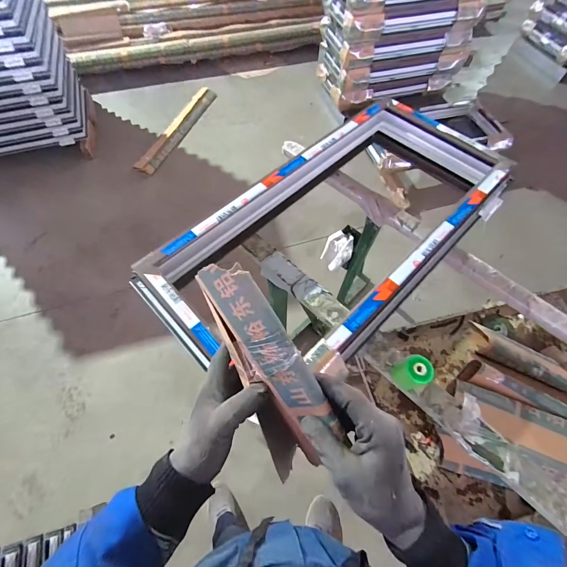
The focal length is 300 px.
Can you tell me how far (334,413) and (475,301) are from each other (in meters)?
1.275

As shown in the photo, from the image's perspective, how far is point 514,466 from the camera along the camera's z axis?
0.609 m

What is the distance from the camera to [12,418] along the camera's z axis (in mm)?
1440

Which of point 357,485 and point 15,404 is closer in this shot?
point 357,485

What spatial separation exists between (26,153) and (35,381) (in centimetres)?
163.0

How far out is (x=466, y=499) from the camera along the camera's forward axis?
763 mm

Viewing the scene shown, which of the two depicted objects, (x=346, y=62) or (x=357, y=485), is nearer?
(x=357, y=485)

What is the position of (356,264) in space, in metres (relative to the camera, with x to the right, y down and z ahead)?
(0.286, -0.073, 1.158)

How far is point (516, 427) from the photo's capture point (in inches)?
28.44

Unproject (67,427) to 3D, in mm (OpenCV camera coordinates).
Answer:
(-981, 653, 1352)

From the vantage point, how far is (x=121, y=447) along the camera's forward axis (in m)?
1.343

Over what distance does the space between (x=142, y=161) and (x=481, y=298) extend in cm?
231.4

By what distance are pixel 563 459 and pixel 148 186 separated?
254.2 cm

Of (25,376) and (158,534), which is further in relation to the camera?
(25,376)

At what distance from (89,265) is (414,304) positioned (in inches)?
77.54

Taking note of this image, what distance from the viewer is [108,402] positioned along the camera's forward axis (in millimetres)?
1411

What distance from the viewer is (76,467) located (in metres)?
1.292

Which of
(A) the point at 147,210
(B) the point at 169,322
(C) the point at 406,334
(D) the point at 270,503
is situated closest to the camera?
(B) the point at 169,322

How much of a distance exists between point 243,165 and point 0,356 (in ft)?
6.362

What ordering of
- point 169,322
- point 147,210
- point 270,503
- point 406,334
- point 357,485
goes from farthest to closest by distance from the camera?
1. point 147,210
2. point 270,503
3. point 406,334
4. point 169,322
5. point 357,485

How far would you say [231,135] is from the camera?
7.954 ft

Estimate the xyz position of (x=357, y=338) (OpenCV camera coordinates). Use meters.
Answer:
(0.158, 0.118, 0.638)

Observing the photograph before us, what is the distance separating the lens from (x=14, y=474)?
50.27 inches
